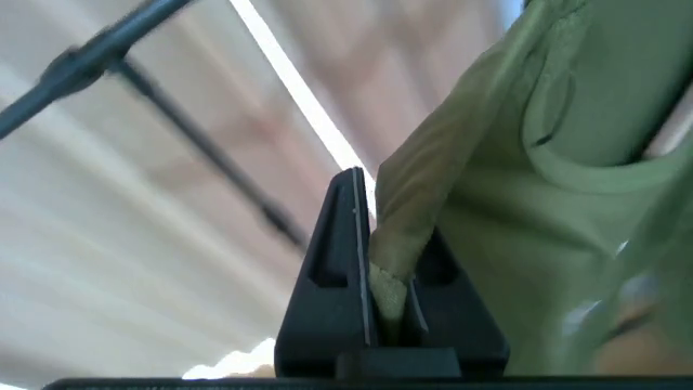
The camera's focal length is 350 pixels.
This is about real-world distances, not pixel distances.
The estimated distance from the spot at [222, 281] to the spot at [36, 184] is 0.490 m.
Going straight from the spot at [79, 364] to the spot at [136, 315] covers 0.323 m.
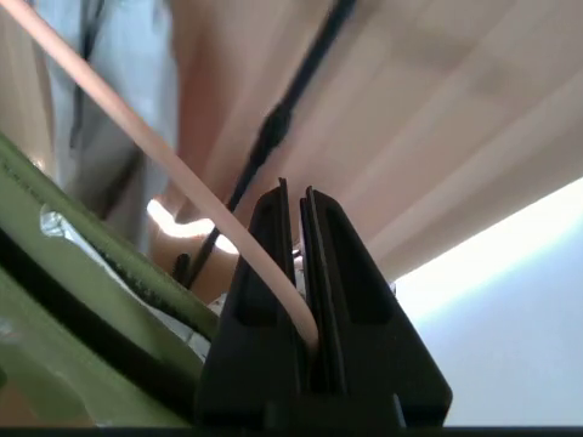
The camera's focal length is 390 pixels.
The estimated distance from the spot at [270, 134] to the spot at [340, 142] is 0.430 m.
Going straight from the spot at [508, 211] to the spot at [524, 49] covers 0.390 m.
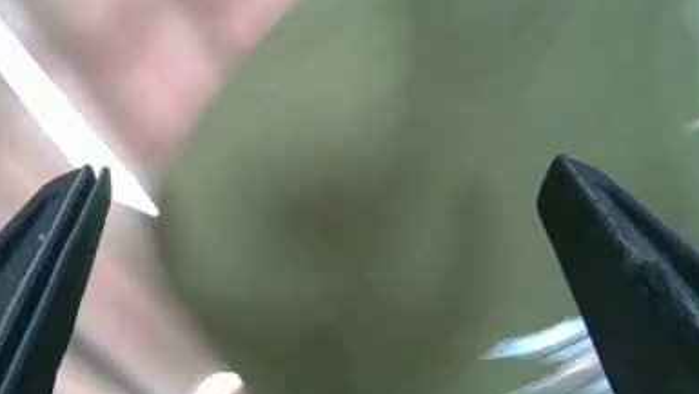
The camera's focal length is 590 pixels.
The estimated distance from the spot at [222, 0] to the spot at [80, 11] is 0.180 m.
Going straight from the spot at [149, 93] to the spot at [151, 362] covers 0.530 m.
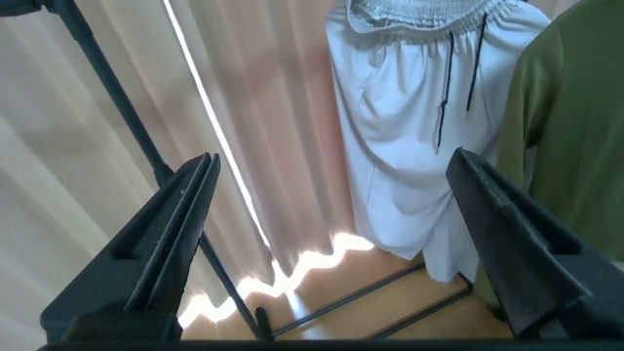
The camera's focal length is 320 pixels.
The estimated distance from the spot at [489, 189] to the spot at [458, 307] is 1.093 m.
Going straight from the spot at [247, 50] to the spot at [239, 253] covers 0.651 m.
